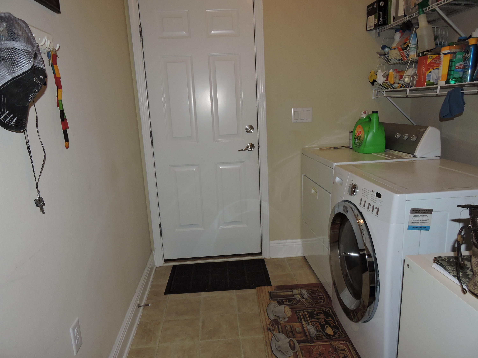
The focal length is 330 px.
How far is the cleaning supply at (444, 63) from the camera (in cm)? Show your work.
Edges: (446, 46), (442, 85)
Real size ≈ 22.5 cm
Apparent size = √((446 − 442)² + (85 − 46)²) = 39 px
Depth = focal length × real size ÷ apparent size = 330 × 22.5 ÷ 39 = 190.4 cm
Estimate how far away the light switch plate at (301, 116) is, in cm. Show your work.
Edges: (291, 115), (311, 115)
Real size ≈ 15.6 cm
Apparent size = 311 − 291 = 20 px
Depth = focal length × real size ÷ apparent size = 330 × 15.6 ÷ 20 = 257.4 cm
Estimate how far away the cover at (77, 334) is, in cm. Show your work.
Edges: (77, 317), (75, 355)
Real size ≈ 13.7 cm
Apparent size = √((77 − 75)² + (355 − 317)²) = 38 px
Depth = focal length × real size ÷ apparent size = 330 × 13.7 ÷ 38 = 119.0 cm
